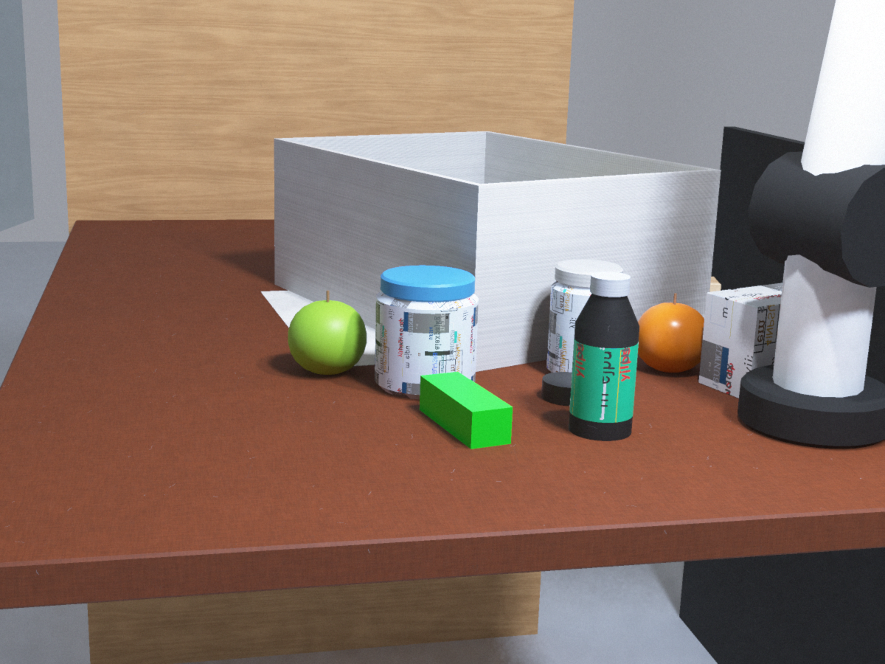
distance from camera to the bottle at (605, 361)?
A: 1.67 metres
B: 0.91 metres
Answer: B
Next, the distance between the spot at (483, 150) and the jar at (424, 326).
A: 1.19 metres
B: 0.58 metres
Answer: B
I want to know how far the jar at (424, 326) is from the camera.
A: 1.95 metres
B: 0.98 metres
Answer: B
Which of these is closer to the viewer: the spot at (370, 345) or the block at (466, 409)?
A: the spot at (370, 345)
B: the block at (466, 409)
Answer: B
Which one is farther, camera-wise: the spot at (483, 150) or the spot at (407, 606)?
A: the spot at (483, 150)
B: the spot at (407, 606)
Answer: B
distance camera the spot at (737, 368)
A: 1.87 metres
B: 6.09 metres
C: 3.37 metres
D: 1.03 metres
Answer: D
Could you estimate how far the spot at (110, 656) is from the camera?
A: 0.44 metres
B: 1.96 metres
C: 0.93 metres
D: 0.21 metres
Answer: B
